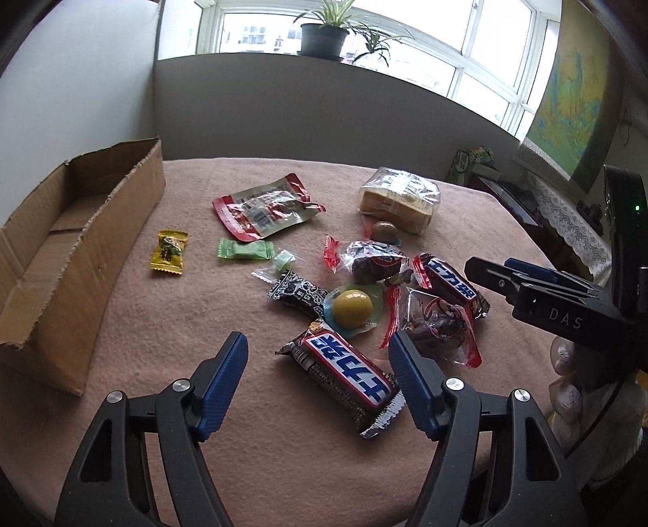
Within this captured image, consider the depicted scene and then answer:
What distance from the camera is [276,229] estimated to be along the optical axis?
221mm

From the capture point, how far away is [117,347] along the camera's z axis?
0.116 m

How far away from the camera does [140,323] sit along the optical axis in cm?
13.2

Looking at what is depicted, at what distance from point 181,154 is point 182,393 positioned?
2.675 ft

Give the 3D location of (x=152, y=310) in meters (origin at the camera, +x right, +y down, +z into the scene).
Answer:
(-0.114, 0.028, 0.141)

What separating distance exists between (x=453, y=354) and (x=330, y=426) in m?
0.102

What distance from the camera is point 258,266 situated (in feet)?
0.631

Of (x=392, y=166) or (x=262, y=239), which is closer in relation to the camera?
(x=262, y=239)

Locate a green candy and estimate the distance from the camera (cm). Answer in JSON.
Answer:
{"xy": [245, 249], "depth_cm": 19.8}

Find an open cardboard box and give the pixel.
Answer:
(81, 251)

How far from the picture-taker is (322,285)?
0.190 meters

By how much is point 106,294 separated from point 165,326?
0.058 meters

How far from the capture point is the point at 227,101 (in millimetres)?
571

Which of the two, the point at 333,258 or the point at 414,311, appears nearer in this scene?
the point at 414,311

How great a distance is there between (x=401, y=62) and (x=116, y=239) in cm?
173.1

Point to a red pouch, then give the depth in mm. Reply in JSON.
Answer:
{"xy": [264, 210], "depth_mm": 229}

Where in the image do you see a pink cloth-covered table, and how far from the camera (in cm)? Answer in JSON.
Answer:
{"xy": [283, 466], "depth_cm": 9.7}

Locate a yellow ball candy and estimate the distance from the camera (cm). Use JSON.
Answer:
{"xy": [352, 310], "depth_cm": 16.0}

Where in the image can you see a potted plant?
[324,39]

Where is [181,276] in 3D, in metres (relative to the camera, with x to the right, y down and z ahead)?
(-0.105, 0.005, 0.169)

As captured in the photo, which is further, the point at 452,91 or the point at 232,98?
the point at 452,91

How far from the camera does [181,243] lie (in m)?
0.187

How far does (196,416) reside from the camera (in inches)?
2.47
